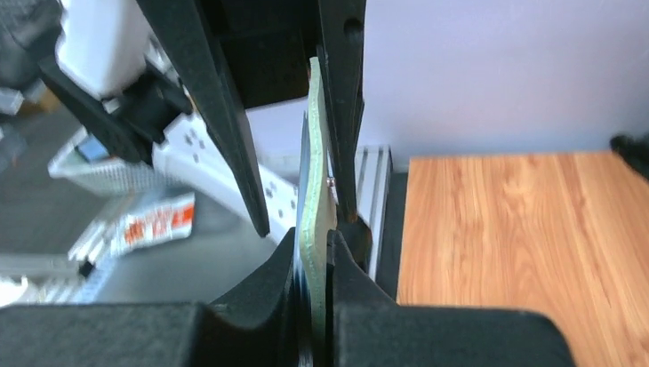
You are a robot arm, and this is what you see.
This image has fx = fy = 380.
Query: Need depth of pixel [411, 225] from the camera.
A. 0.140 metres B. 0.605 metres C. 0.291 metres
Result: B. 0.605 metres
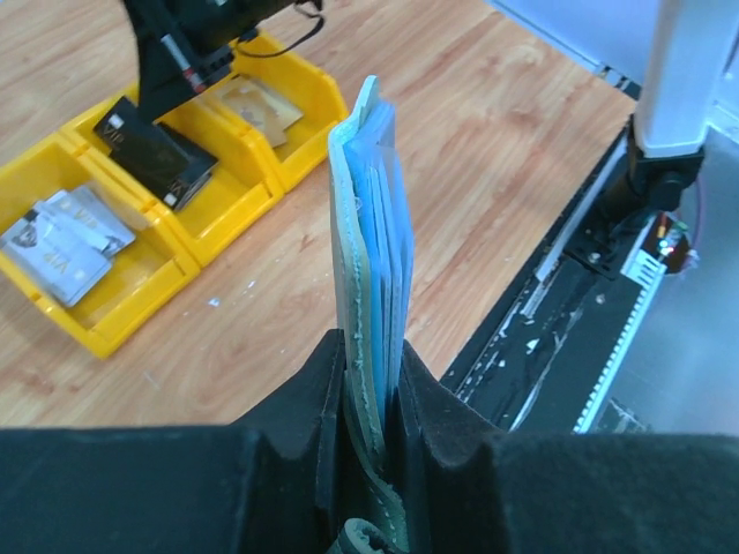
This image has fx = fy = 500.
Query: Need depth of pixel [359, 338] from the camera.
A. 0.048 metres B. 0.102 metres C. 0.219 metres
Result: B. 0.102 metres
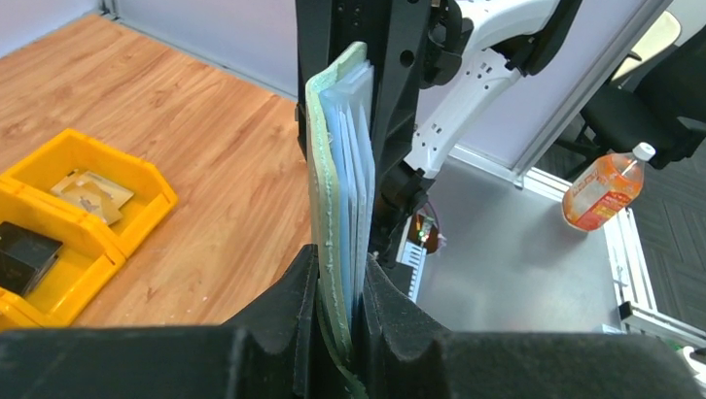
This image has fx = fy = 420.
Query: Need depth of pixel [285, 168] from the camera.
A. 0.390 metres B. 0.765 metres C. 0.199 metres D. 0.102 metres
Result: B. 0.765 metres
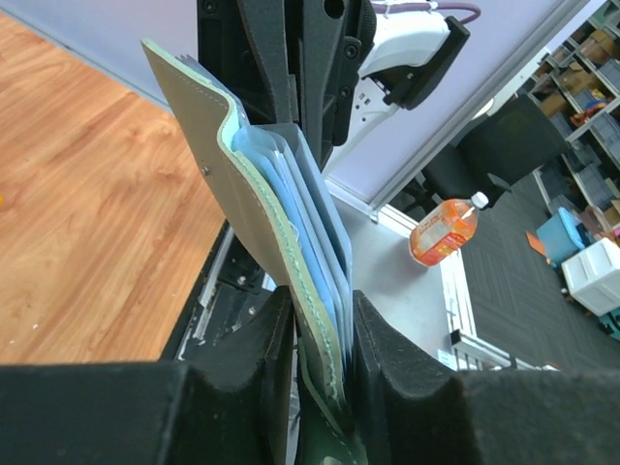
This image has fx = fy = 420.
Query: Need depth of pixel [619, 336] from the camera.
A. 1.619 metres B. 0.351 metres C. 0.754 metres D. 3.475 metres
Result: D. 3.475 metres
